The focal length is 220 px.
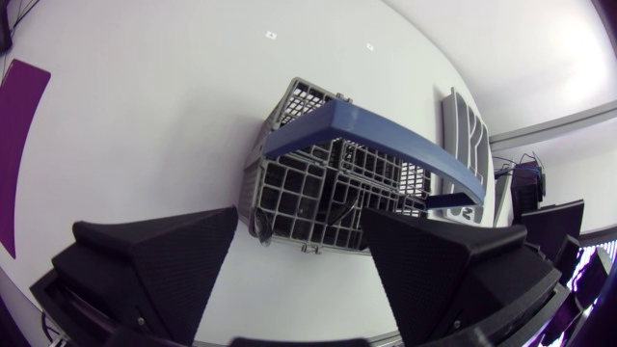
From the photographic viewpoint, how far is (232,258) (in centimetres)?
25.8

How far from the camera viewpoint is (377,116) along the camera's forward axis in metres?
0.104

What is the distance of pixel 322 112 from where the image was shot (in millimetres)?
109

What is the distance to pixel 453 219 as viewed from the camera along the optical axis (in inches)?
16.89

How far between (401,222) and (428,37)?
2.702ft

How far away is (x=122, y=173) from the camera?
0.712 ft

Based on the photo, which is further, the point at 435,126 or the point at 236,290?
the point at 435,126

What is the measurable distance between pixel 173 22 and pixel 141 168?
0.797ft

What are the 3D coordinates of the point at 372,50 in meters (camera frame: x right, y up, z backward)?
(0.167, 0.243, -0.436)

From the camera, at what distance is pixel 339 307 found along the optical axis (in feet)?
0.998

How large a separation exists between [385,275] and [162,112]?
303 millimetres

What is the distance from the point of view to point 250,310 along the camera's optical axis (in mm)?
251

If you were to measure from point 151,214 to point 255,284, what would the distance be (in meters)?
0.169

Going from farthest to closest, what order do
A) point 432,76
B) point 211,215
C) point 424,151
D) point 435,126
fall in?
1. point 432,76
2. point 435,126
3. point 424,151
4. point 211,215

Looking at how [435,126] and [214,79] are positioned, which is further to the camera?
[435,126]

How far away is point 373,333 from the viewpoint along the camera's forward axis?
0.321m

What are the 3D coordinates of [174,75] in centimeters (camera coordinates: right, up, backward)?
(-18.2, 11.8, -26.4)
